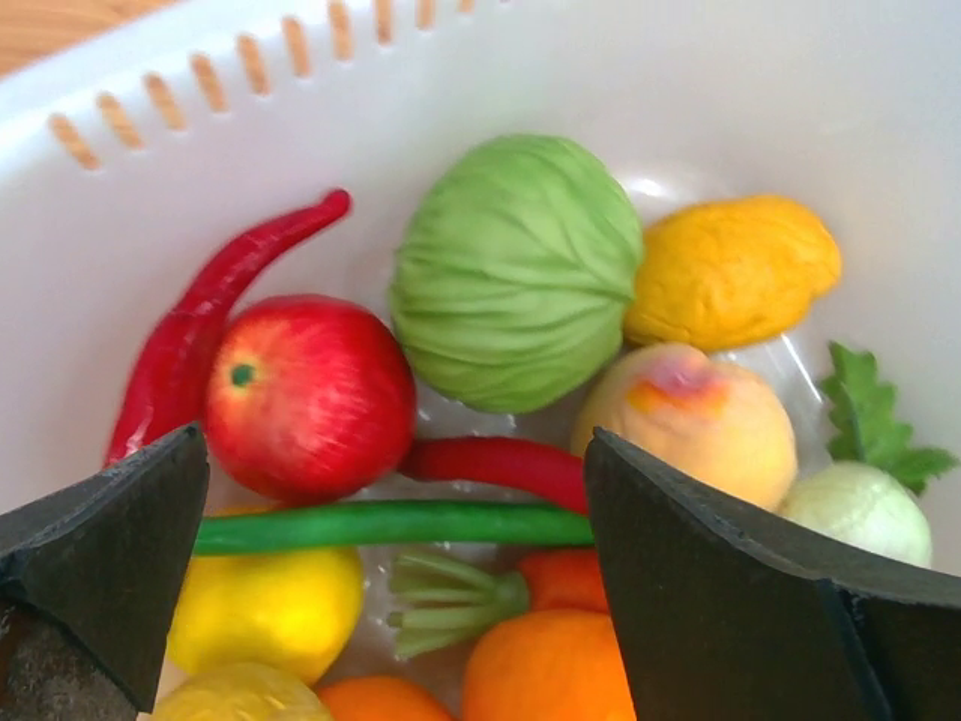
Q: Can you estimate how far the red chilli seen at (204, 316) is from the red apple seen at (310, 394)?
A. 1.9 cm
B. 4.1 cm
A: B
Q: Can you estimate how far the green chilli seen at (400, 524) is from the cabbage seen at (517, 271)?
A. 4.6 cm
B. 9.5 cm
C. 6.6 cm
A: B
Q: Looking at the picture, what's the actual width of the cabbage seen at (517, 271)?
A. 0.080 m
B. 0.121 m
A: A
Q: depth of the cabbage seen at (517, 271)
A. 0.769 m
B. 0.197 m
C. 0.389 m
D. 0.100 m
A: B
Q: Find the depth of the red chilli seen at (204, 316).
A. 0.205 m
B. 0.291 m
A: A
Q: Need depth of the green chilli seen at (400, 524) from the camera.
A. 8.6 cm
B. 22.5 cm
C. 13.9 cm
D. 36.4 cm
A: B
